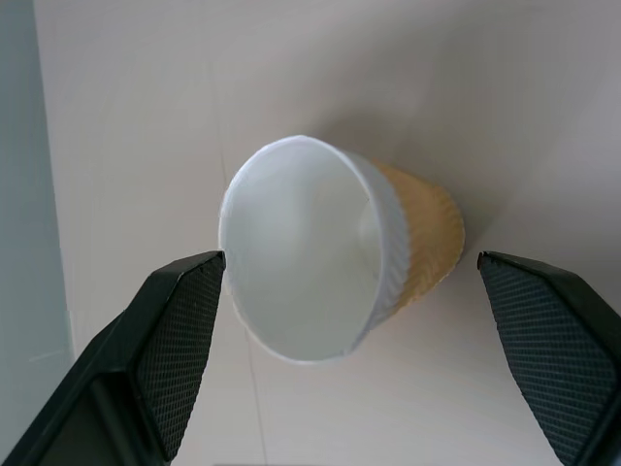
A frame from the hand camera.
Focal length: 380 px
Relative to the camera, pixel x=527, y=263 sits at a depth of 87 millimetres.
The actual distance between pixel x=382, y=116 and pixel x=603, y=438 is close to 164 millimetres.
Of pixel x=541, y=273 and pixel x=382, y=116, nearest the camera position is pixel x=541, y=273.
